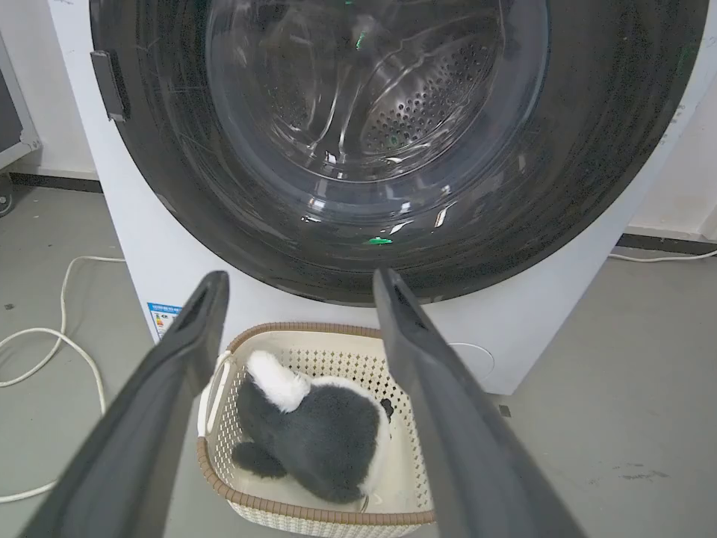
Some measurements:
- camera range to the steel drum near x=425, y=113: 389 mm.
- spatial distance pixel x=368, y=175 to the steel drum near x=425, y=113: 89 mm.
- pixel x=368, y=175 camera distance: 428 mm.
